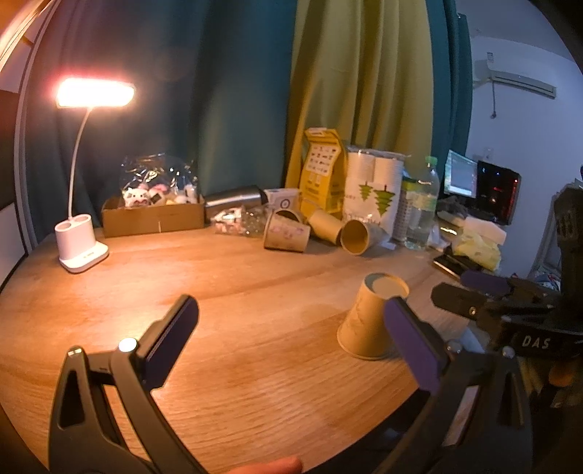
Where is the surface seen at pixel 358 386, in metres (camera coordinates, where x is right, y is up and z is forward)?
(0.070, -0.150, 0.181)

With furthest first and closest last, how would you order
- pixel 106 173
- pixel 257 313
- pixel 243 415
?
pixel 106 173, pixel 257 313, pixel 243 415

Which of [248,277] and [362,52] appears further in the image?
[362,52]

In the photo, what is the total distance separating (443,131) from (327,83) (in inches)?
31.51

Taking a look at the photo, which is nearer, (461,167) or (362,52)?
(362,52)

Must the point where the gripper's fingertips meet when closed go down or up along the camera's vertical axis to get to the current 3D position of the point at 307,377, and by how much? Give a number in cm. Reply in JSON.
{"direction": "down", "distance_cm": 10.5}

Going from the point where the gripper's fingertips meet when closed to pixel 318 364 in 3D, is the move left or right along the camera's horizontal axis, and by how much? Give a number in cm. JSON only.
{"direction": "right", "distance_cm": 3.1}

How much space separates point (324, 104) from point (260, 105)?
0.210 m

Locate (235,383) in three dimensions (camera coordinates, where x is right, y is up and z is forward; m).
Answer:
(-0.051, -0.137, 0.175)

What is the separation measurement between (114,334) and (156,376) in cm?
20.5

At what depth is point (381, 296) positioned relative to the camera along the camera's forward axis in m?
0.199

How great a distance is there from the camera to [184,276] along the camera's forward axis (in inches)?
12.79

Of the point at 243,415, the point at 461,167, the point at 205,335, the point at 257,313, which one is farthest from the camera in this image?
the point at 461,167

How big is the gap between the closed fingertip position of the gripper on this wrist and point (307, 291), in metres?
0.211

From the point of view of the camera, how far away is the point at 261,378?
7.30 inches

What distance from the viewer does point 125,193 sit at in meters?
0.384

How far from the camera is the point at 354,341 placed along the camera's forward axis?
0.220 metres

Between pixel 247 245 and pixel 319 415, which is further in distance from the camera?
pixel 247 245

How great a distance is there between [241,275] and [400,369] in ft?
0.888

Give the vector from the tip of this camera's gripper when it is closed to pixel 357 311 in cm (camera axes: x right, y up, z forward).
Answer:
(7.2, -4.3, 8.8)

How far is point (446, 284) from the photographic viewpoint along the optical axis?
130 mm

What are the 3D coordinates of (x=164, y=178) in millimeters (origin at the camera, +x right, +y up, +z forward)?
(-309, 148, 475)

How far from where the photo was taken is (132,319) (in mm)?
216

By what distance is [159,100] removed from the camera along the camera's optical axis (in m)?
0.413

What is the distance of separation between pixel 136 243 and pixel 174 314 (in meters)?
0.412

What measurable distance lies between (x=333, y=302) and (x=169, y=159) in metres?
0.501

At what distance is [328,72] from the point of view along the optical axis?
527 millimetres
